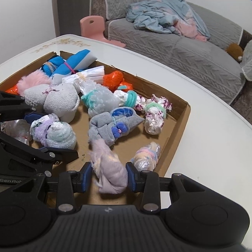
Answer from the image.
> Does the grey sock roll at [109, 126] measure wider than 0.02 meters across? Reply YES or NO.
YES
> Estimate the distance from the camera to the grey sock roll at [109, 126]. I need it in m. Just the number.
0.159
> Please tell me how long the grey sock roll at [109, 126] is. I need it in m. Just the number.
0.066
